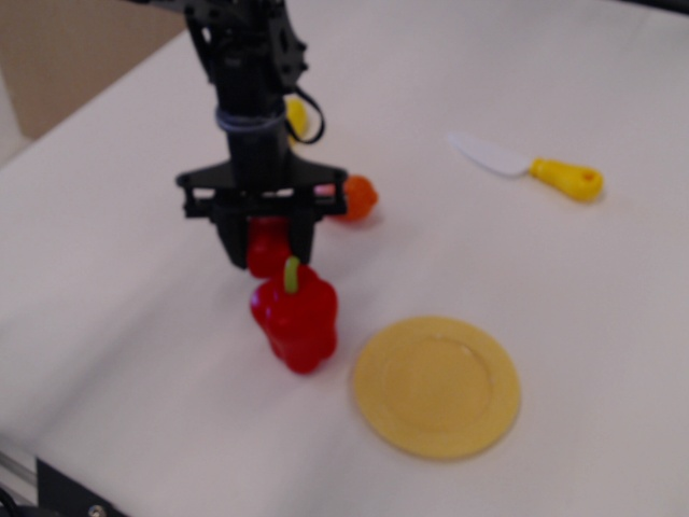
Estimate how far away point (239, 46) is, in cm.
34.4
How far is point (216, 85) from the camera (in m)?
0.344
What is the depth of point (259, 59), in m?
0.333
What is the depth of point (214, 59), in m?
0.334
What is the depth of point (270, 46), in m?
0.320
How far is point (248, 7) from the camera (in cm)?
30.2
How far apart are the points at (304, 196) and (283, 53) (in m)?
0.090
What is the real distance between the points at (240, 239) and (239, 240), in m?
0.004
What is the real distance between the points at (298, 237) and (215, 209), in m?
0.054
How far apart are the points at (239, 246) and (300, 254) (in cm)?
3.9
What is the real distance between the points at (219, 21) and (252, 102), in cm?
5.0
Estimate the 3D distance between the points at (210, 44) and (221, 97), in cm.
2.9
